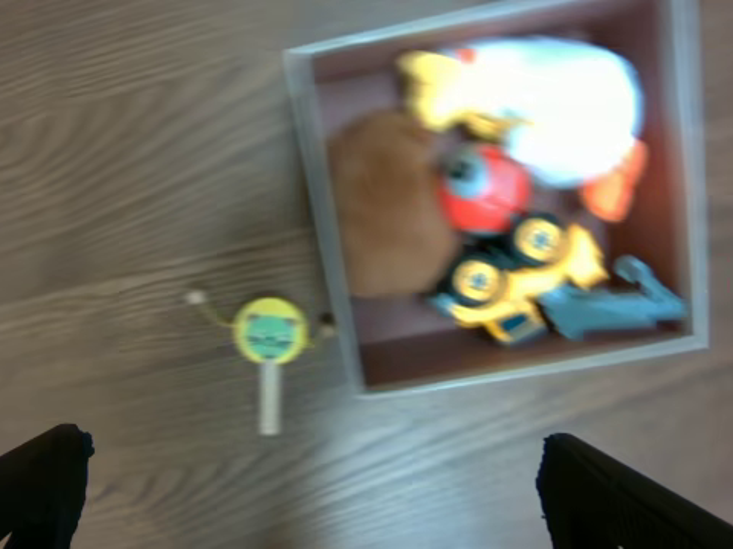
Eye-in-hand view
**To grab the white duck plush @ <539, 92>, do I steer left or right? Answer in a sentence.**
I'd say right.

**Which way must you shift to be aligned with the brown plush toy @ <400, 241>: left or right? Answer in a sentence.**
It's right for the brown plush toy @ <400, 241>.

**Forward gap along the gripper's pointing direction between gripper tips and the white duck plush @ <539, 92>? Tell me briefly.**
Looks like 8.9 inches.

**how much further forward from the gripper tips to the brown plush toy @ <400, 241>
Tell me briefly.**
Roughly 7.3 inches ahead of the tips.

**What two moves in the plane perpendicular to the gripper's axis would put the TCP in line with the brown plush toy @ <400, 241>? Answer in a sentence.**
Go 1.8 inches to the right and 1.3 inches down.

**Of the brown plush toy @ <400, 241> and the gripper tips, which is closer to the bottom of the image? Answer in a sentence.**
The gripper tips are closer to the bottom edge than the brown plush toy @ <400, 241>.

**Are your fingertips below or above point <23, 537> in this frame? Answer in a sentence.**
In the frame, the fingertips are above point <23, 537>.

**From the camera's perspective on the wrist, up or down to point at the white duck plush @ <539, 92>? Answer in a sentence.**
I'd say up.

